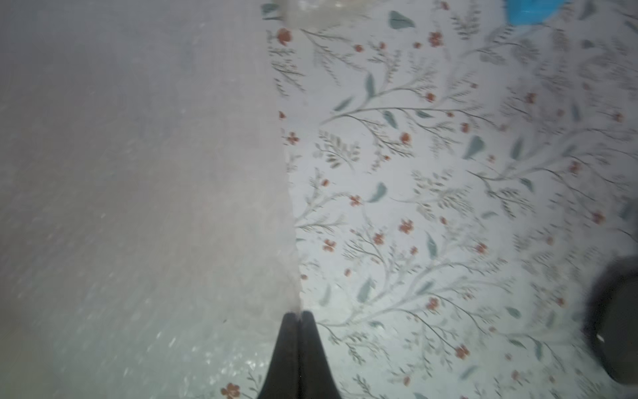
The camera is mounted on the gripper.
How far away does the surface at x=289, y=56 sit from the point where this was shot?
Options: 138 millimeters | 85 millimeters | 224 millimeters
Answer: 224 millimeters
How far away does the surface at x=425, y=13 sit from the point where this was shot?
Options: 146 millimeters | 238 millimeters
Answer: 238 millimeters
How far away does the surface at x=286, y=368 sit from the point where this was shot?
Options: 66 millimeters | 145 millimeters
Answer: 66 millimeters
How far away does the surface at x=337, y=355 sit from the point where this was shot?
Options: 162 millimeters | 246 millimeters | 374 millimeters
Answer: 246 millimeters
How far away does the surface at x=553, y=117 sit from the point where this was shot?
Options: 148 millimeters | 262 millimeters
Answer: 262 millimeters
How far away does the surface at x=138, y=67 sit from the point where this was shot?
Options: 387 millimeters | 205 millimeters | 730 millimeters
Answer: 205 millimeters
